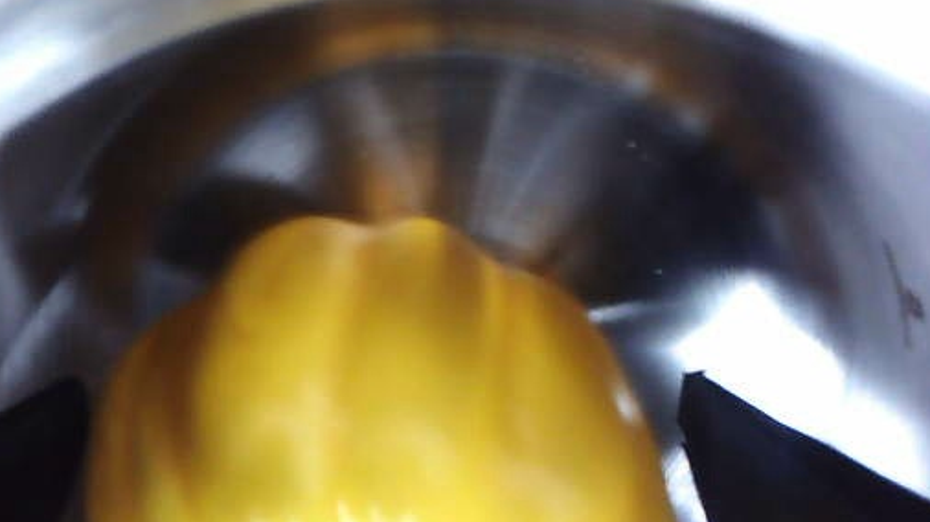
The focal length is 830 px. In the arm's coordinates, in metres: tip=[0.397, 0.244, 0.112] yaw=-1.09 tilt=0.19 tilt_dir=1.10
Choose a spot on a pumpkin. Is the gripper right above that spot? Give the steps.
Pumpkin: at (386, 445)
Spot straight below the gripper: (389, 402)
Error right in the picture ≈ 0.002 m
Error up in the picture ≈ 0.008 m (measured parallel to the ground, though from here the point appears below the landing spot)
Picture right, in the arm's axes = (cos(yaw), sin(yaw)) = (cos(-1.09), sin(-1.09)) = (0.462, -0.887)
Picture up, in the arm's axes = (-sin(yaw), cos(yaw)) = (0.887, 0.462)
Move = error right * picture right + error up * picture up = 0.002 * (0.462, -0.887) + 0.008 * (0.887, 0.462) = (0.008, 0.002) m
New position = tip + move = (0.397, 0.244) + (0.008, 0.002) = (0.405, 0.246) m
Distance to move = sqrt(0.008^2 + 0.002^2) = 0.008 m
Lined up (within 0.02 m)? 0.008 < 0.02, so yes
